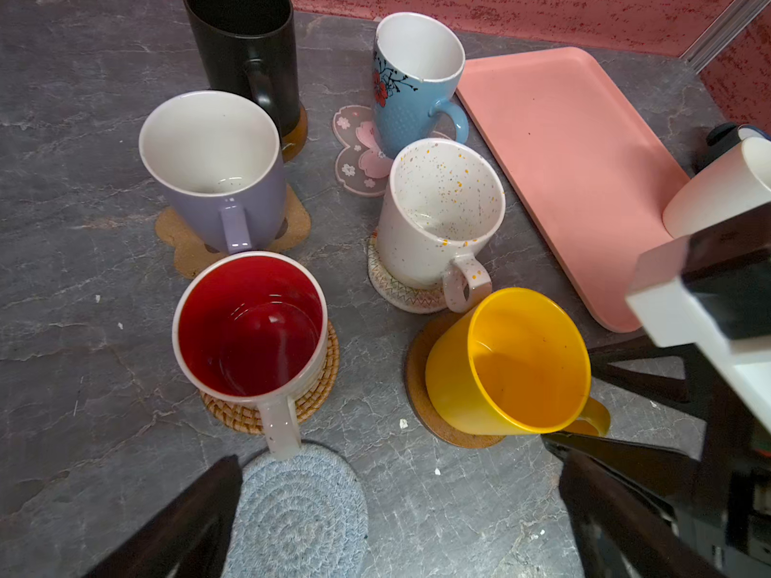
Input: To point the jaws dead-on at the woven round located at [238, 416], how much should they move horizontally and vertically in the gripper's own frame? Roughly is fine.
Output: left 12 cm, down 10 cm
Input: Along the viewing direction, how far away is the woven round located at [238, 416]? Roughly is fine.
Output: about 24 cm
